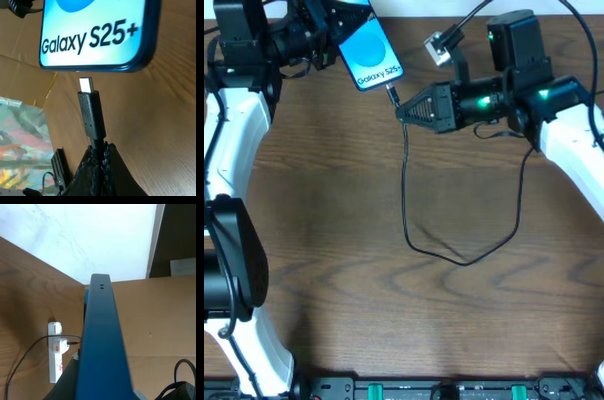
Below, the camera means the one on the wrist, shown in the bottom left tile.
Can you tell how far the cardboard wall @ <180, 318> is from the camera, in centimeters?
90.0 cm
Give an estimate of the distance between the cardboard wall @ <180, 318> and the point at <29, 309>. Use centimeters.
73.3 cm
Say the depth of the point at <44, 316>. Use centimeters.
59.1 cm
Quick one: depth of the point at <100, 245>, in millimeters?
498 mm
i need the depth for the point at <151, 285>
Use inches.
37.3 in
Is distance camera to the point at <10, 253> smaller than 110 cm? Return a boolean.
True
